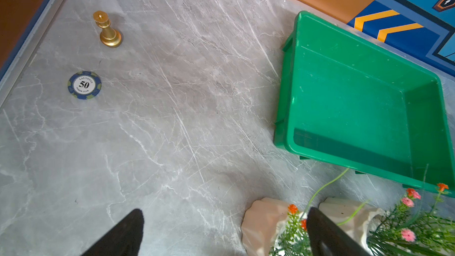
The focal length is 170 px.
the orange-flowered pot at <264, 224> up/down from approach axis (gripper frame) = down by 114 mm
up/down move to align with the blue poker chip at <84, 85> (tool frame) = up by 23 mm
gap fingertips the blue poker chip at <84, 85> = 271 mm
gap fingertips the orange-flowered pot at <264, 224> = 143 mm
